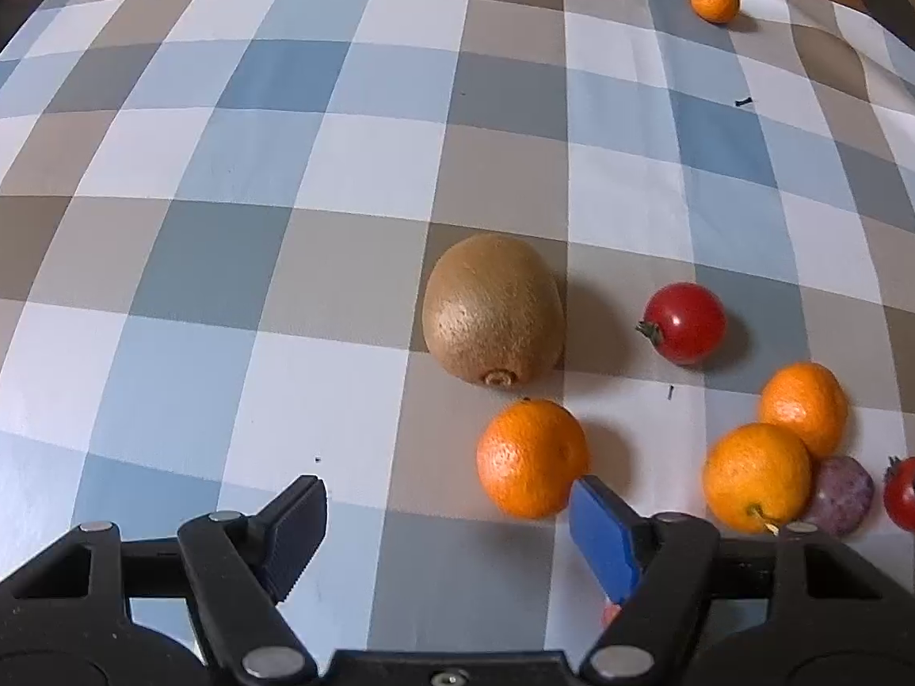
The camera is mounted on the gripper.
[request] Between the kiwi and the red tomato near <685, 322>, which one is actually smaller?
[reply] red tomato
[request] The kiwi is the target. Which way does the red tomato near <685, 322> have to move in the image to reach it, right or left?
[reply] left
